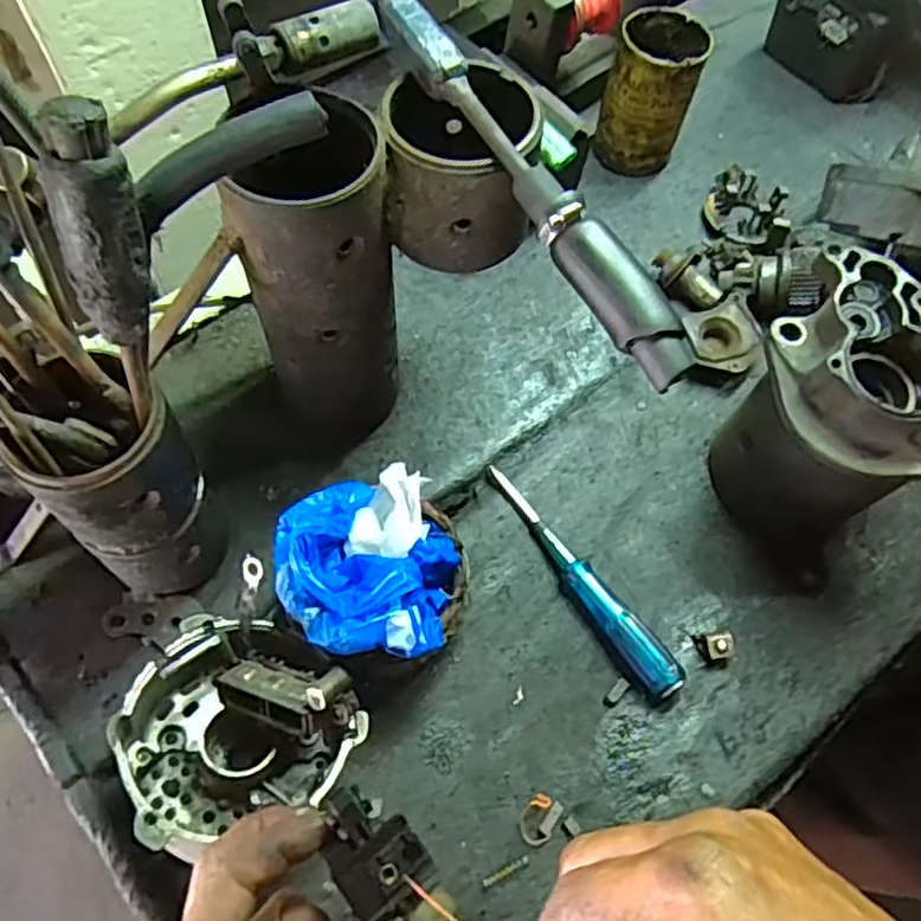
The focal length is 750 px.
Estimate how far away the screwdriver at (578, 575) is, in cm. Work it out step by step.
Opposite edges: (485, 473), (683, 686)
Actual span parallel to the image plane ≈ 20.4 cm
Span in the image = sqrt((683 - 485)^2 + (686 - 473)^2) = 291 px
Depth = focal length * actual span / span in the image = 750 * 20.4 / 291 = 52.6 cm
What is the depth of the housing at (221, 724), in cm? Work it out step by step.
Opposite edges: (304, 640), (148, 849)
Actual span parallel to the image plane ≈ 14.9 cm
Span in the image = sqrt((304 - 148)^2 + (849 - 640)^2) = 261 px
Depth = focal length * actual span / span in the image = 750 * 14.9 / 261 = 42.8 cm
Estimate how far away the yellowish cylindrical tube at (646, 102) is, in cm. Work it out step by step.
Opposite edges: (674, 7), (631, 177)
Actual span parallel to the image plane ≈ 15.7 cm
Span in the image = sqrt((674 - 631)^2 + (177 - 7)^2) = 175 px
Depth = focal length * actual span / span in the image = 750 * 15.7 / 175 = 67.3 cm
